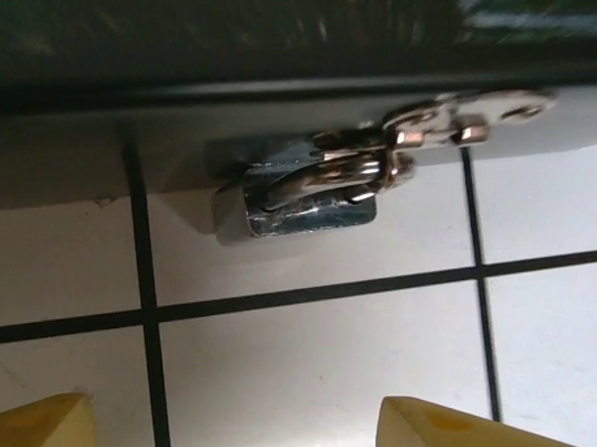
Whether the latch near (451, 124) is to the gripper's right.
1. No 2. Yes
2
